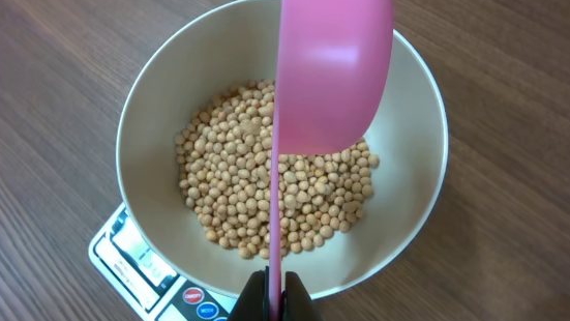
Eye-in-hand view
Q: Camera distance of pixel (138, 217) in centimetres? Return JSON.
A: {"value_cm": 16.2}
Q: What depth would a depth sensor at the camera report for pixel (510, 201) in centimetres? Return JSON.
A: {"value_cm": 24.8}
Q: Tell me how far into the scene pixel (32, 242) sits, measured from the camera. [centimetres] Return JSON.
A: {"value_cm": 26.8}
Q: Give the depth of pixel (323, 87) relative to the camera. [centimetres] Return JSON.
A: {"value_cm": 9.4}
